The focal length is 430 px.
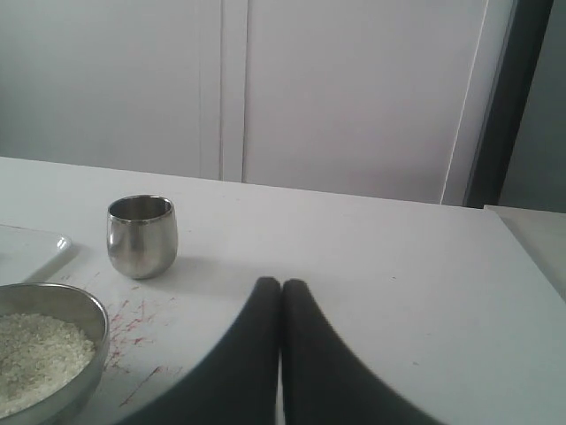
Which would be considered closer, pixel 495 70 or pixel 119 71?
pixel 495 70

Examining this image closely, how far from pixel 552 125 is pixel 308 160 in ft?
1.888

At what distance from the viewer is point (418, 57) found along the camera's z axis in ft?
3.461

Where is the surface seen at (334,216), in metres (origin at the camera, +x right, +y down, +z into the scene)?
(0.082, 0.033, 0.678)

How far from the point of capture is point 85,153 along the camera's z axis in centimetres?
127.0

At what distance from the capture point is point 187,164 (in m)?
1.253

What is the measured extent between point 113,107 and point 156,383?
1.012m

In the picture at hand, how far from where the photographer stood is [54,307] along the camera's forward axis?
0.352m

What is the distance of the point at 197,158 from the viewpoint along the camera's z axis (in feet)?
4.068

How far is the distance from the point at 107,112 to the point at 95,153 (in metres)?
0.134

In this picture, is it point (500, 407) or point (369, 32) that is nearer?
point (500, 407)

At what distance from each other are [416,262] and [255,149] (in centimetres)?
71.7

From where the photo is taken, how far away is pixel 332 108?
112.7cm

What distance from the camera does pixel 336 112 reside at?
3.709ft

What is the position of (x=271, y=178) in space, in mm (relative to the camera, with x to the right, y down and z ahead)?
(-28, -47, 1227)

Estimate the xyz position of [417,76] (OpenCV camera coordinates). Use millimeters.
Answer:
(332, -289, 1071)

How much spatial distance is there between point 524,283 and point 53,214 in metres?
0.632

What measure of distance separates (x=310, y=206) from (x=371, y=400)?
0.643 metres

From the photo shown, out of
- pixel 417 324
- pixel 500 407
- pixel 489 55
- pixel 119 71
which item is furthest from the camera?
pixel 119 71

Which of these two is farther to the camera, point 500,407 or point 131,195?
point 131,195

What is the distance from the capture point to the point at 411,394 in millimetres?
360

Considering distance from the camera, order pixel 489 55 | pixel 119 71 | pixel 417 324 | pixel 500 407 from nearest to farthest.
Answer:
pixel 500 407 → pixel 417 324 → pixel 489 55 → pixel 119 71

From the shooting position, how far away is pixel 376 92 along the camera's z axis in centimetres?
109.9
